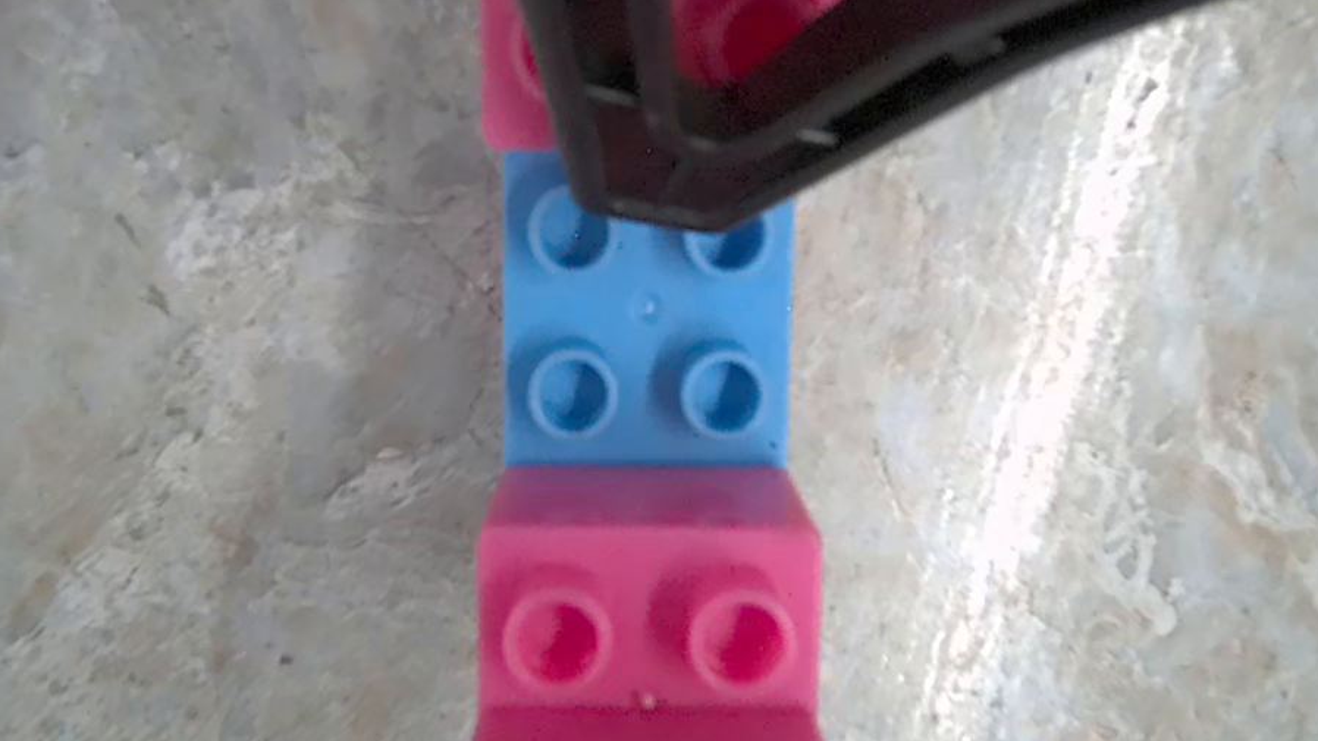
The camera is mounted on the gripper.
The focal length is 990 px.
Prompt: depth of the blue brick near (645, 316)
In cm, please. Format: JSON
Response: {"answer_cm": 10.4}

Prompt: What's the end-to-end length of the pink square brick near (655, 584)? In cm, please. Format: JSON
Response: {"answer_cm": 3.1}

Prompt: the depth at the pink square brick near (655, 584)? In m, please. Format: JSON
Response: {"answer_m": 0.089}

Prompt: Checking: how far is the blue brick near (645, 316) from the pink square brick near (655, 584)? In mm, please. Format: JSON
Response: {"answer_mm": 27}

